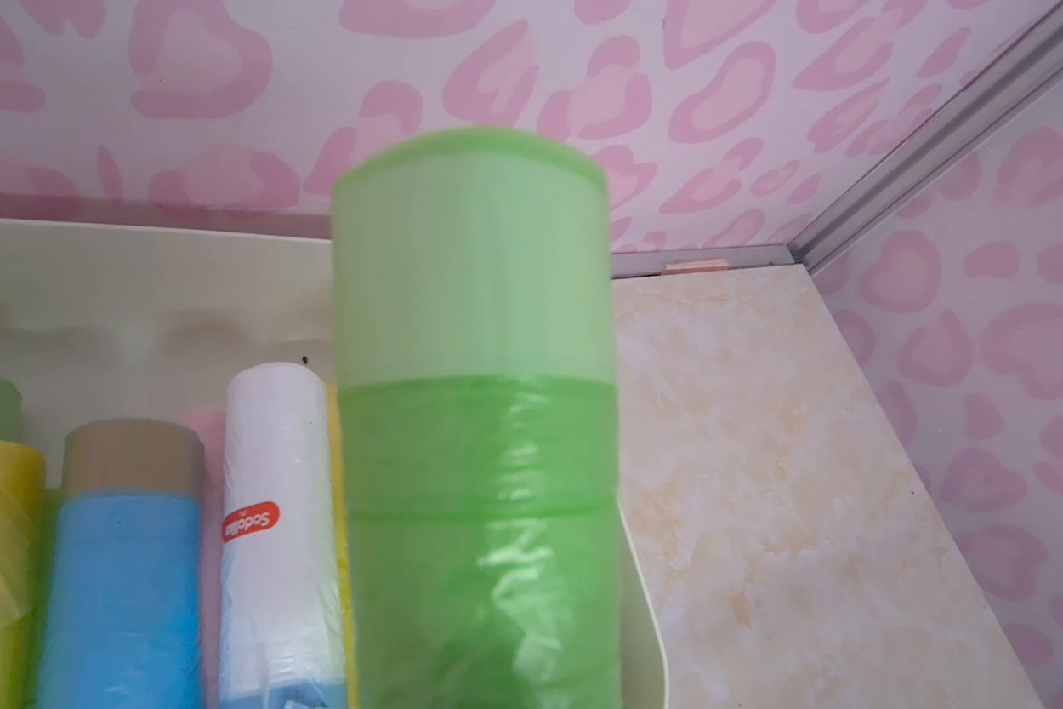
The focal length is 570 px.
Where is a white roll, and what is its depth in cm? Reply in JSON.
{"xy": [282, 598], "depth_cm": 20.5}
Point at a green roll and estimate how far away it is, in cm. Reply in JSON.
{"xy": [474, 328], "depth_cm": 5.5}
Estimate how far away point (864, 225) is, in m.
0.537
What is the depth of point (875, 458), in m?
0.475
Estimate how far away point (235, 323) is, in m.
0.311
